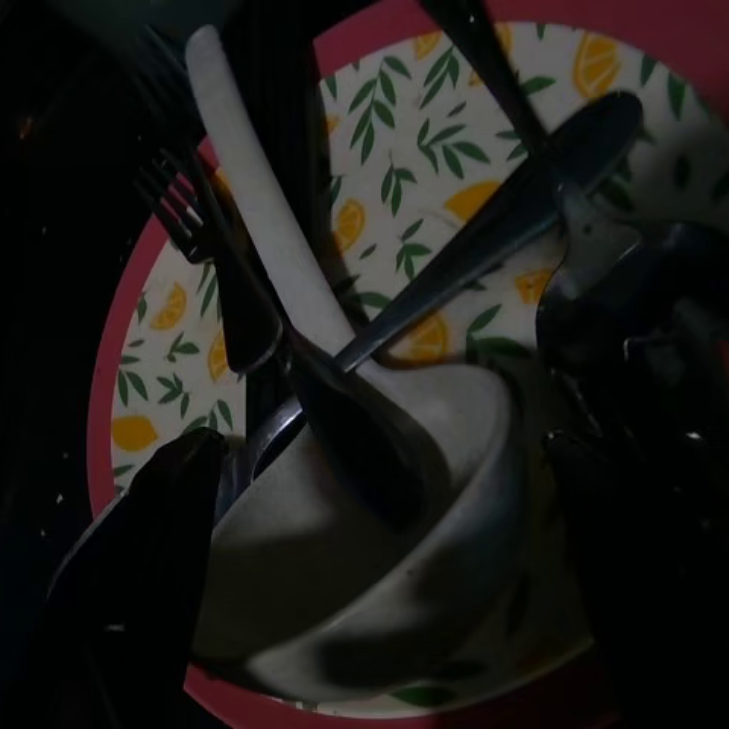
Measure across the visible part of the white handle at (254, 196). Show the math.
Physical size ≈ 1.4 cm
Endpoints: (237, 205), (279, 186)
Size in pixels = √((279 − 237)² + (205 − 186)²) = 46 px
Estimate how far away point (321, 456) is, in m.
0.139
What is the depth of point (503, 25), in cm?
16.2
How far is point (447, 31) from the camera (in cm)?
17.1
